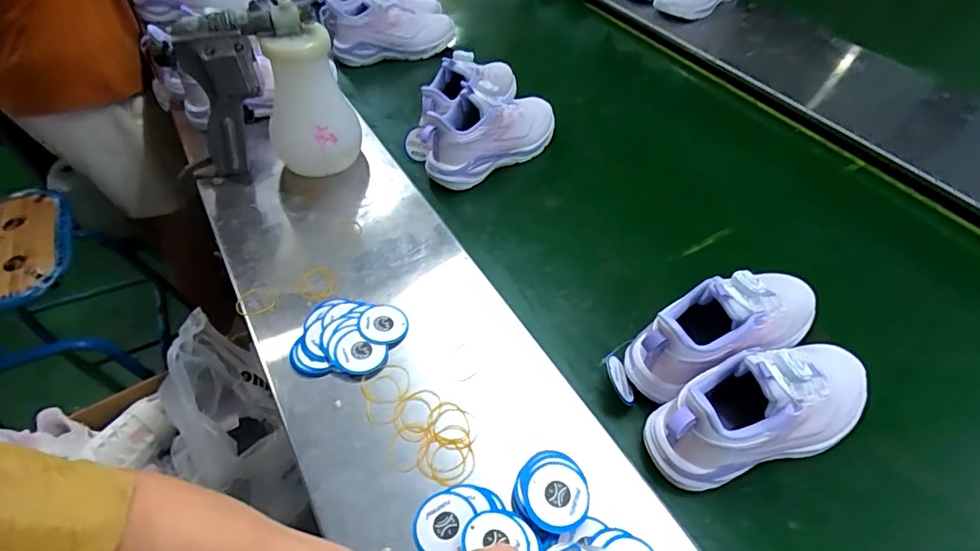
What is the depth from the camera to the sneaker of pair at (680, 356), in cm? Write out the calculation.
Edge pixels: (608, 374), (810, 286)
Actual size parallel to the image plane ≈ 21.0 cm
Size in pixels = √((810 - 608)² + (374 - 286)²) = 220 px
Focal length ≈ 510 px
Distance = focal length × actual size / size in pixels = 510 × 21.0 / 220 = 48.7 cm
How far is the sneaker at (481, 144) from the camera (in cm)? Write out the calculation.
Edge pixels: (424, 167), (552, 106)
Actual size parallel to the image plane ≈ 19.4 cm
Size in pixels = √((552 - 424)² + (167 - 106)²) = 142 px
Distance = focal length × actual size / size in pixels = 510 × 19.4 / 142 = 69.7 cm
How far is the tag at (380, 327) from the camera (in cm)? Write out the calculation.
Edge pixels: (357, 324), (408, 324)
Actual size parallel to the image plane ≈ 5.1 cm
Size in pixels = 408 - 357 = 51 px
Distance = focal length × actual size / size in pixels = 510 × 5.1 / 51 = 51.0 cm
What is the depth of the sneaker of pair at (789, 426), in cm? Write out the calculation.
Edge pixels: (644, 446), (866, 371)
Actual size parallel to the image plane ≈ 19.9 cm
Size in pixels = √((866 - 644)² + (446 - 371)²) = 234 px
Distance = focal length × actual size / size in pixels = 510 × 19.9 / 234 = 43.4 cm
